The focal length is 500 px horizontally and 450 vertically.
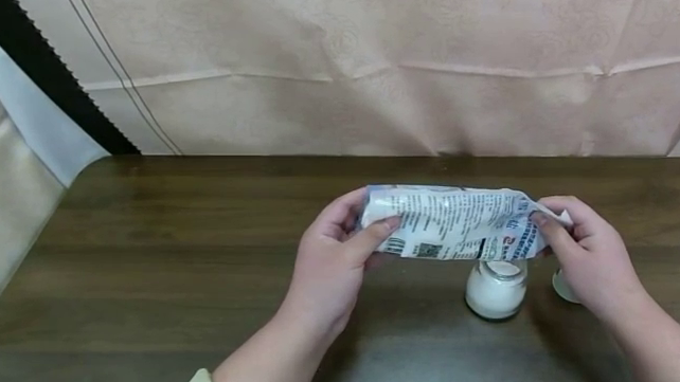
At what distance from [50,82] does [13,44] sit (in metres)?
0.06

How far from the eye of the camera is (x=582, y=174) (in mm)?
683

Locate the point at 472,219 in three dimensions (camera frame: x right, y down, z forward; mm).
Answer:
(117, 28, 434)

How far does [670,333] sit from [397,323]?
262 mm

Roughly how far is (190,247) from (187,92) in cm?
21.5

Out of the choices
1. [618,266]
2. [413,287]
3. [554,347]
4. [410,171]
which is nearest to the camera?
[618,266]

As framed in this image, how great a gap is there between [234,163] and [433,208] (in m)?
0.42

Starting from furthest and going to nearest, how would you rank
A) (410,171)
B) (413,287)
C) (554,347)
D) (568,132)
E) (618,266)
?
(410,171) > (568,132) > (413,287) > (554,347) > (618,266)

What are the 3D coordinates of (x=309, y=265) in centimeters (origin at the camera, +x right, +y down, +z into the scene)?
(-2.4, 6.7, 42.3)

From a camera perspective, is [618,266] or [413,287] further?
[413,287]

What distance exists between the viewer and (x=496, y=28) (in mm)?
534

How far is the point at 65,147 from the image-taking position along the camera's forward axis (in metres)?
0.72

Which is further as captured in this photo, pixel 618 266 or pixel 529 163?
pixel 529 163

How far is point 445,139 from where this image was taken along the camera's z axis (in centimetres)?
71.2

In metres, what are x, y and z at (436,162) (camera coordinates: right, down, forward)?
(0.142, -0.046, 0.729)

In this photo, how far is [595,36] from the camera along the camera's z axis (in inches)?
20.78

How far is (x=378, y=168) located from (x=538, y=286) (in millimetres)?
290

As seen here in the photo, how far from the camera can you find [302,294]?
41.5cm

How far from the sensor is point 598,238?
42.2 cm

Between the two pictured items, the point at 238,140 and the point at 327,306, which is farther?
the point at 238,140

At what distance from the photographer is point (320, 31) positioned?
21.67 inches

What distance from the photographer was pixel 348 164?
751 mm

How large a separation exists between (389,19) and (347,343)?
0.40m
